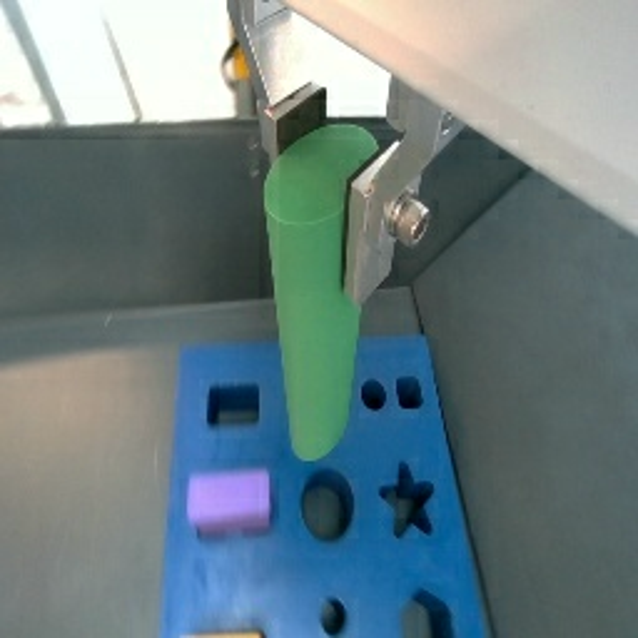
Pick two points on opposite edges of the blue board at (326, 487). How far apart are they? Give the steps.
Actual span: about 22.9 cm
Edge pixels: (170, 487), (454, 487)
Span in pixels = 454 - 170 = 284 px
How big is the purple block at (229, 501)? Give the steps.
Actual span: about 5.3 cm
Edge pixels: (187, 505), (269, 498)
Span in pixels = sqrt((269 - 187)^2 + (505 - 498)^2) = 82 px
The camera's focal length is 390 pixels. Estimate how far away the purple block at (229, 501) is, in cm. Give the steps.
Distance = focal length * actual span / span in pixels = 390 * 5.3 / 82 = 25.2 cm
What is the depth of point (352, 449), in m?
0.33
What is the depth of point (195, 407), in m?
0.33
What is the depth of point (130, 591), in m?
0.31
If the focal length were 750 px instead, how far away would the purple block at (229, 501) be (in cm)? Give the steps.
Distance = focal length * actual span / span in pixels = 750 * 5.3 / 82 = 48.5 cm
